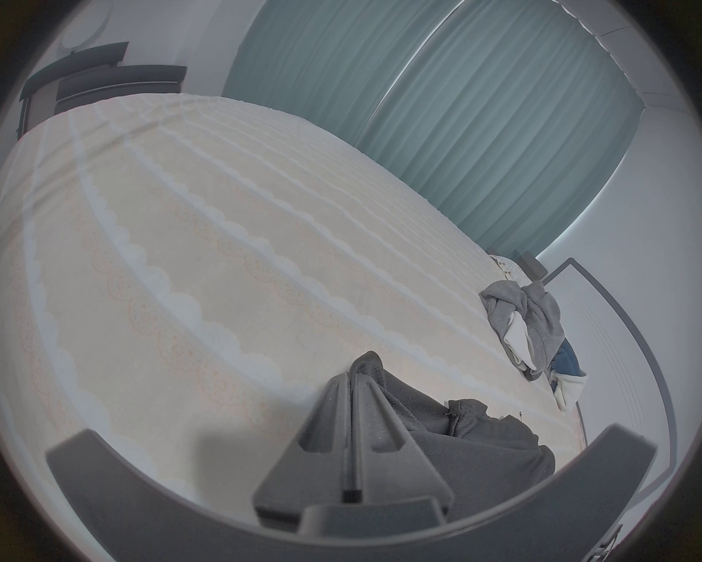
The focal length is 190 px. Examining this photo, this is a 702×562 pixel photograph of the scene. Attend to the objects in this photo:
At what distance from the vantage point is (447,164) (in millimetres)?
1117

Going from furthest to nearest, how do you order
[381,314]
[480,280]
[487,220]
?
[487,220] > [480,280] > [381,314]

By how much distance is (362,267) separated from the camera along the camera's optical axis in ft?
0.67

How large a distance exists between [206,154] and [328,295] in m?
0.26

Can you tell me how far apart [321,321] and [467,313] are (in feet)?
0.86

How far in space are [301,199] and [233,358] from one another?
20.6cm

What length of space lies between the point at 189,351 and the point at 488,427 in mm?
238

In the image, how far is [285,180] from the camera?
24.4 cm

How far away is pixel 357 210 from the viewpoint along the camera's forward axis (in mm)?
301

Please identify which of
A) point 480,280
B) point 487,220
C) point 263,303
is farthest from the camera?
point 487,220

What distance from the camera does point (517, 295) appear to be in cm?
34.3

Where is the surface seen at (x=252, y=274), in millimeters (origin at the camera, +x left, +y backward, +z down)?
(71, -128, -5)

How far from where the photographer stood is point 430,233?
0.49 meters

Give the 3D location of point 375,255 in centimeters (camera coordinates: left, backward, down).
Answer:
(-3.2, -23.7, -3.3)

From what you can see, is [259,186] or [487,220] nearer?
[259,186]

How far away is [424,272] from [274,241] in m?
0.23

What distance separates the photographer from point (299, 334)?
0.392ft

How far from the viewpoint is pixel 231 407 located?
7.3 centimetres

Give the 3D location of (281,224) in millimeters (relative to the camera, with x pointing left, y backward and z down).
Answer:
(69, -179, -57)

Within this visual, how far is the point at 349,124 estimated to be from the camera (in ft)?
3.82

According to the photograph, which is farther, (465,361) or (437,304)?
(437,304)

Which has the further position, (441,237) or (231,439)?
(441,237)

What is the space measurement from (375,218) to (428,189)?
1.22 meters
